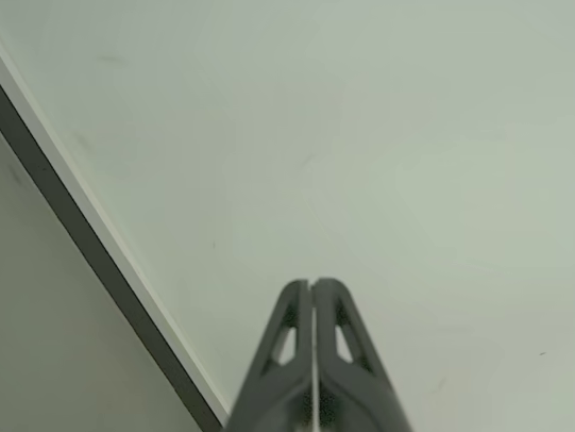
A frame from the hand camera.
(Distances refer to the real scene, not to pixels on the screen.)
(1) What distance is there between the spot at <154, 122> and the spot at <534, 345>?
Solution: 626 mm
(2) What's the distance from my viewpoint to the spot at <283, 217>?
Solution: 712 mm
(3) If you measured straight from the spot at <77, 201> to the spot at <319, 112> with a ruler, what would you get?
Solution: 358 mm
(4) So how far is the spot at <283, 217> from the spot at <567, 301>?
Solution: 417 mm
(5) How much further from the camera does the spot at <534, 345> appear to be than the spot at <319, 112>?
Solution: 101 mm
(6) Work out how far the spot at <152, 79> is from the camera's viewpoint.
Solution: 653 mm
